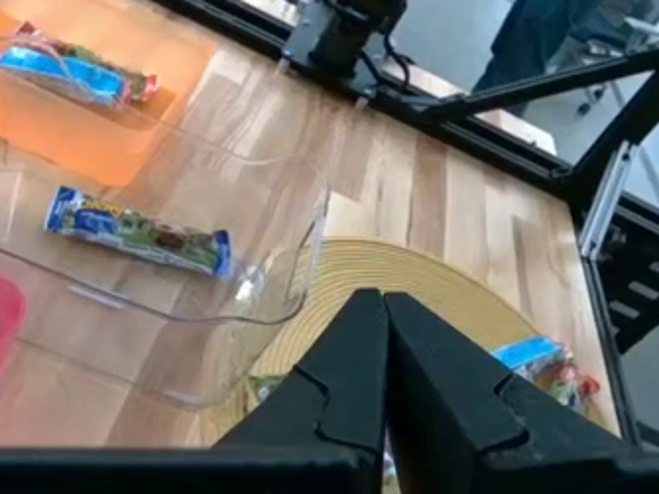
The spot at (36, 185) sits 19.2 inches from the camera.
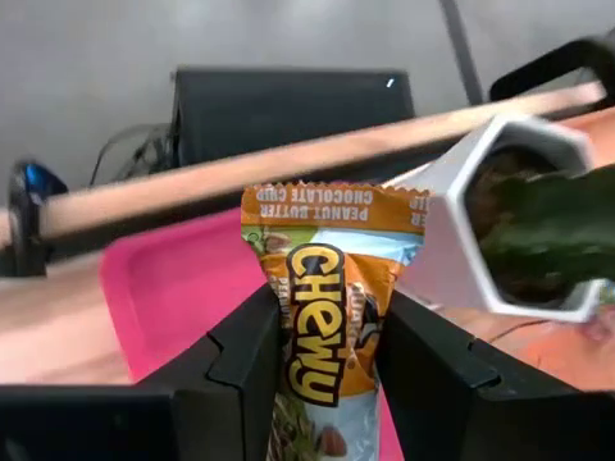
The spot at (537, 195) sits 9.9 inches from the camera.
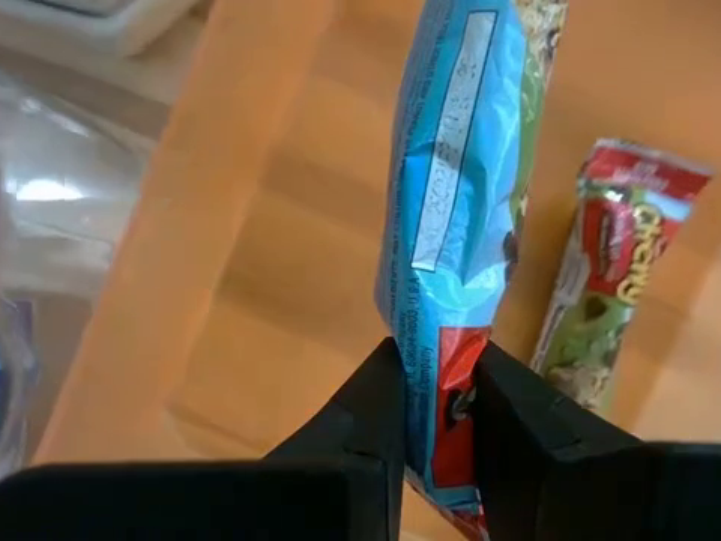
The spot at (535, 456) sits 2.4 inches from the camera.
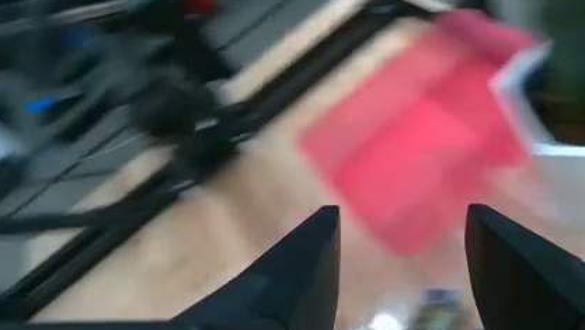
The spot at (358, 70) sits 26.1 inches from the camera.
